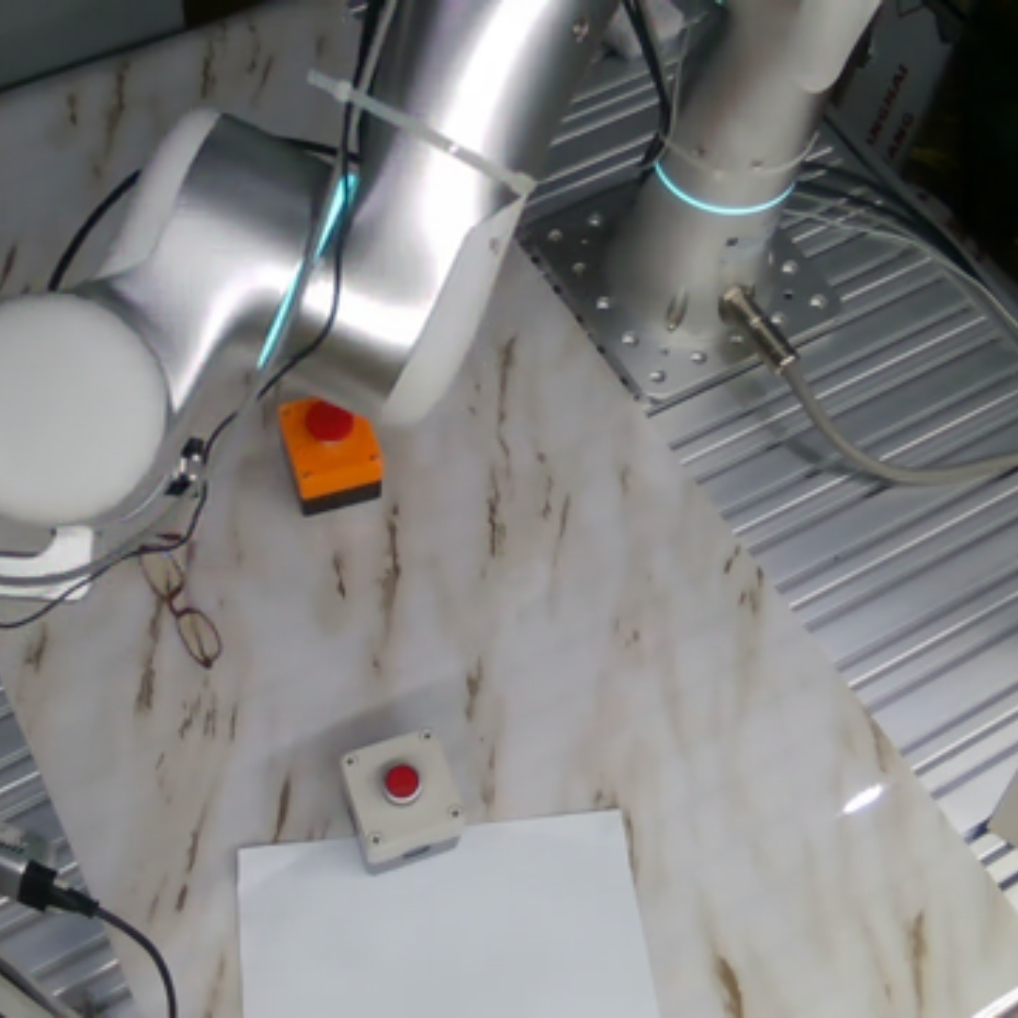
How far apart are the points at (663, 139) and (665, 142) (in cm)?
0.6
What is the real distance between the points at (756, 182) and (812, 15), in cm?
18.2
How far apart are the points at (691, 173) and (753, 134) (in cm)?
6.9
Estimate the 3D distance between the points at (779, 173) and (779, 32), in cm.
15.7
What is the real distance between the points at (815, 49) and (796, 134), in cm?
10.4
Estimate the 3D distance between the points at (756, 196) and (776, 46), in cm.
16.0
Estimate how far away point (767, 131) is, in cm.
100.5
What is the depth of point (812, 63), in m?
0.94
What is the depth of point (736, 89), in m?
0.98
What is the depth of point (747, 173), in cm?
104.6
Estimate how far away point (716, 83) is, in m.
0.99
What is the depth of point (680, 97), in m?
1.03
